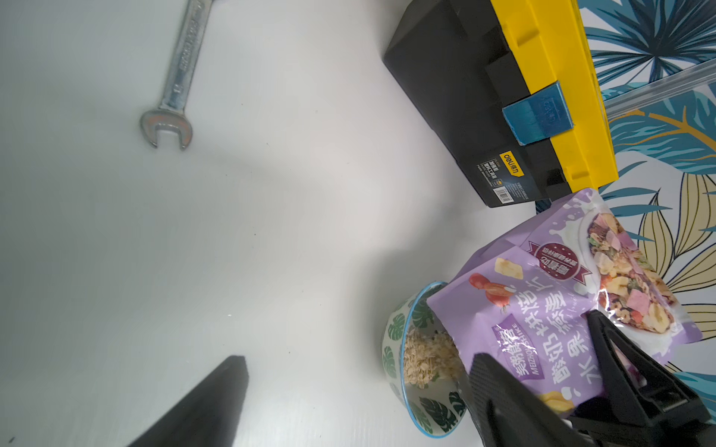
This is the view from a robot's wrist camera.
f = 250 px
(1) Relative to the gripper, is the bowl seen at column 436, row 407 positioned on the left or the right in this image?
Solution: Right
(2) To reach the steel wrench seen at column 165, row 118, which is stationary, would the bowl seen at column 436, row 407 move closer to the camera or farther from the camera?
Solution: Closer
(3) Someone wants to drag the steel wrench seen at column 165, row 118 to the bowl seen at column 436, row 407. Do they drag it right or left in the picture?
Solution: Right
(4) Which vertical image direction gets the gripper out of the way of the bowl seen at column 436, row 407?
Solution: Up
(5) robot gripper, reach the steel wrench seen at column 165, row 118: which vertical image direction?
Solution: Up
